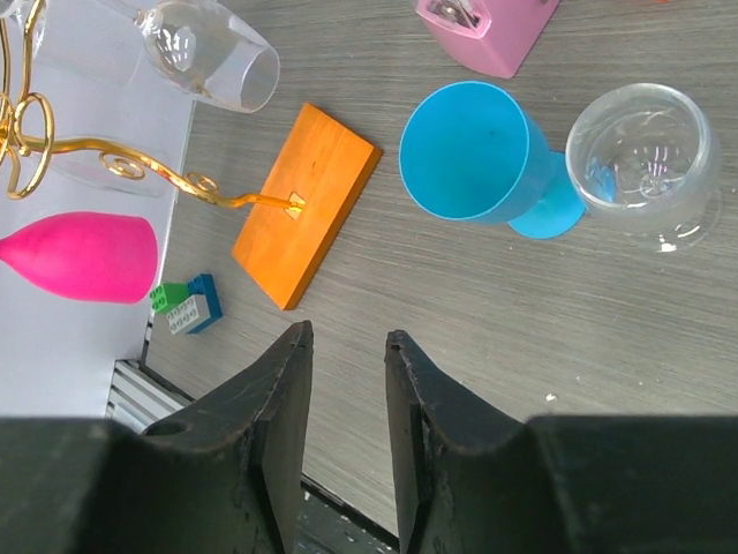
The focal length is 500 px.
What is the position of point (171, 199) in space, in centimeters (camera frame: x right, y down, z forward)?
(-30.3, -11.9, 75.5)

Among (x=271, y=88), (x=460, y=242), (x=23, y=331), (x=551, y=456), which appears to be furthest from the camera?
(x=23, y=331)

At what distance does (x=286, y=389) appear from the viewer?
96 mm

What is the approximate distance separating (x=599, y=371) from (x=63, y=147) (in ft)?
1.460

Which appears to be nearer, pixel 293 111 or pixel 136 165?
pixel 136 165

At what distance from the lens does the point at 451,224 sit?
479 millimetres

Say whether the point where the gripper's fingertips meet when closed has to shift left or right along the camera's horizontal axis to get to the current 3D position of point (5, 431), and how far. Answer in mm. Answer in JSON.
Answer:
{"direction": "left", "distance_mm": 18}

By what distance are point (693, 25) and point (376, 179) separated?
0.294 m

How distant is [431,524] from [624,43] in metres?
0.446

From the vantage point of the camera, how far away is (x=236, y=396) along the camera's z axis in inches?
3.51

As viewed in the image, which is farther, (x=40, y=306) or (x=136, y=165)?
(x=40, y=306)

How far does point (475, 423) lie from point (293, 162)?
1.745ft

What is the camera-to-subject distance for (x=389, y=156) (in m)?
0.524

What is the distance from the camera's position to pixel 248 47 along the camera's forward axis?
1.191ft

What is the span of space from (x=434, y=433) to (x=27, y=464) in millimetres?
50

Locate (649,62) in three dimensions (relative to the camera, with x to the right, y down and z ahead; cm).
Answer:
(21.7, -16.6, 38.8)

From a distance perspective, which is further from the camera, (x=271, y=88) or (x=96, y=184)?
(x=96, y=184)

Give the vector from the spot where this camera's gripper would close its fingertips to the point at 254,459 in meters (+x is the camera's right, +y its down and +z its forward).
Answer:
(-0.009, 0.007, -0.083)

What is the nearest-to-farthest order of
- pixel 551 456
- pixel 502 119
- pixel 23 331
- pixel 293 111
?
pixel 551 456 → pixel 502 119 → pixel 293 111 → pixel 23 331

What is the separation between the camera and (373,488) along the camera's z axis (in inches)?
20.20

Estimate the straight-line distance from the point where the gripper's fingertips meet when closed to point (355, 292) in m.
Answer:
0.391

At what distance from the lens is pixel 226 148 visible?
2.233 feet

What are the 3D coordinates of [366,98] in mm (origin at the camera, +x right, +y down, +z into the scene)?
(-4, -195, 546)

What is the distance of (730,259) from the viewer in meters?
0.353

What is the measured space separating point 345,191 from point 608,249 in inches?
10.29

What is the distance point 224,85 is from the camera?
36.2cm

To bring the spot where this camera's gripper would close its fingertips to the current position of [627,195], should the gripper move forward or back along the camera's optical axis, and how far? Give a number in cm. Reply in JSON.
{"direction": "forward", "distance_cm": 8.6}
